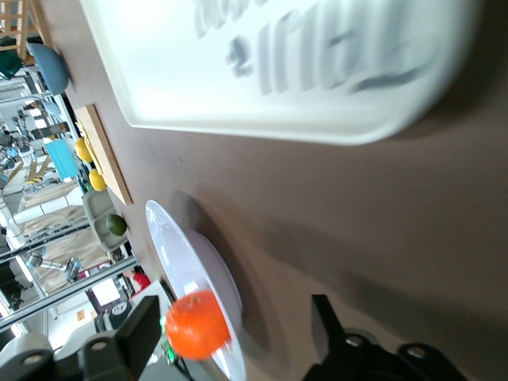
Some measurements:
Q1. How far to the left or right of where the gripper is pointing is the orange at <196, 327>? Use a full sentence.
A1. Compared with the fingertips, the orange at <196, 327> sits off to the side by 4.7 centimeters to the left.

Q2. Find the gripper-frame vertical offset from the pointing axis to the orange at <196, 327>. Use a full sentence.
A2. To bring the jaws onto the orange at <196, 327> vertically in the wrist view, the gripper should travel 9.0 centimeters down.

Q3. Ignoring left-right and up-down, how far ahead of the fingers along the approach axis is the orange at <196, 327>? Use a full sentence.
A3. Depth-wise, along the approach, the orange at <196, 327> lies in front of the fingers by 13.0 centimeters.

